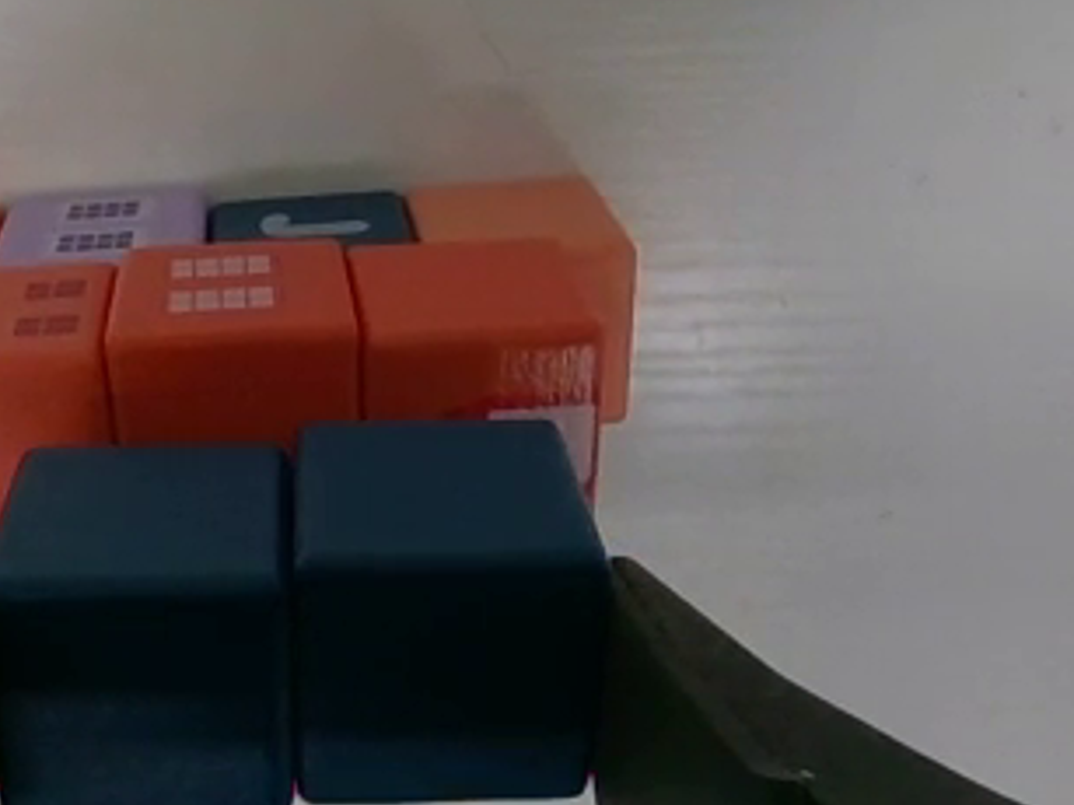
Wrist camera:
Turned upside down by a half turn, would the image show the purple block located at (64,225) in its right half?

Yes.

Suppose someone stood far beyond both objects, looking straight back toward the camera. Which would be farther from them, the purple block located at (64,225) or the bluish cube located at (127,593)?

The bluish cube.

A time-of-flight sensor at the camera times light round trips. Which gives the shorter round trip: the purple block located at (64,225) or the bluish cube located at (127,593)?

The bluish cube.

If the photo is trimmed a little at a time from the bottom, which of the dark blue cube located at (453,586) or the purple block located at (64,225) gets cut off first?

The dark blue cube.

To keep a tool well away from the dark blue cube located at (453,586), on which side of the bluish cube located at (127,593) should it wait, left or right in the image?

Left.

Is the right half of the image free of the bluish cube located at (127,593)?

Yes.

